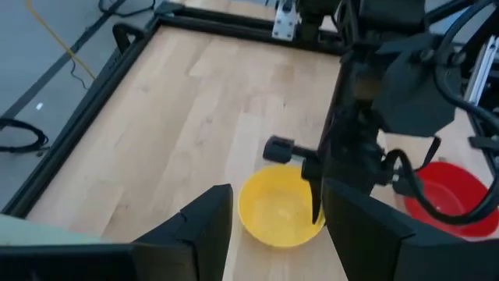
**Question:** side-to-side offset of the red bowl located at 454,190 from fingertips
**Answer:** Right 0.323 metres

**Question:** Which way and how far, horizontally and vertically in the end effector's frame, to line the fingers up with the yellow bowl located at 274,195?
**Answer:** Right 0.025 metres, then down 0.155 metres

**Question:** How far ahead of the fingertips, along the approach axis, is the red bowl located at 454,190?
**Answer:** Approximately 0.265 metres

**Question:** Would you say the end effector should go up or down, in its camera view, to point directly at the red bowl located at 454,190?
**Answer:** Down

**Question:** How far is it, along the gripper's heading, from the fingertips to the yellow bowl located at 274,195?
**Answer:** Approximately 0.244 metres

